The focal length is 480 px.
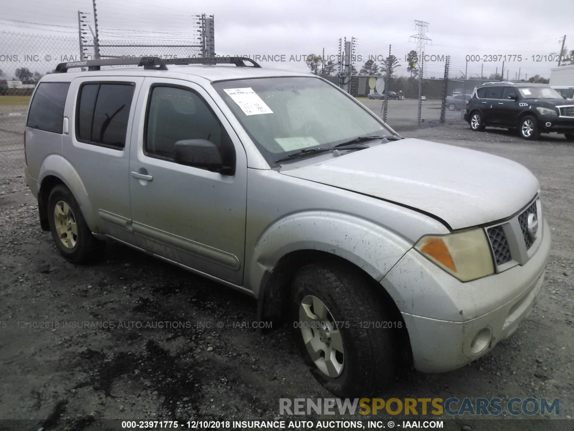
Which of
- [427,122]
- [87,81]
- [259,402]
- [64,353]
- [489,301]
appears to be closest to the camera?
[489,301]

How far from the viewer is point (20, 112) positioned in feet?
66.2

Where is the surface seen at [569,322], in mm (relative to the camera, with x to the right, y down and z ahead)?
(2091, 789, 3564)

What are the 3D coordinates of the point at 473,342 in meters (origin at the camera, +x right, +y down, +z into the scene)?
(0.90, 0.61, 2.33)

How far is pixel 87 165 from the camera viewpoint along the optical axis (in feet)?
13.6

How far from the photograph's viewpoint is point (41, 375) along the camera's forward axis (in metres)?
3.02

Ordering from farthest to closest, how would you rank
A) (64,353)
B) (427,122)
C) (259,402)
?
(427,122) > (64,353) > (259,402)

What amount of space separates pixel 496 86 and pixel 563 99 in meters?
2.36

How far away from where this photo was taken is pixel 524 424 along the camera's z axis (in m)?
2.57

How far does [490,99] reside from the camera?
16.6 metres

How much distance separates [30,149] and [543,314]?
195 inches

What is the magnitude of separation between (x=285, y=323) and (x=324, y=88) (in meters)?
1.97

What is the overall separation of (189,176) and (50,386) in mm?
1554

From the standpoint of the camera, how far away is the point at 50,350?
330 cm

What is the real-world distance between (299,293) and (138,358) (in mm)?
1233

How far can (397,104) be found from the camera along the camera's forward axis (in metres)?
28.7

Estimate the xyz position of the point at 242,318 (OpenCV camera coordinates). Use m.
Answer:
(-0.34, 0.80, 3.71)

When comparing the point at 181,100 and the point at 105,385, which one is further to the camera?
the point at 181,100

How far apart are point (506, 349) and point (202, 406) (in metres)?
2.03

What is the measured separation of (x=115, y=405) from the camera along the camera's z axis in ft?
8.99

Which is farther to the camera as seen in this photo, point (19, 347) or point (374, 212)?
point (19, 347)

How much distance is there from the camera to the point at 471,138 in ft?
50.8

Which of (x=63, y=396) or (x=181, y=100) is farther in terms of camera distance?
(x=181, y=100)
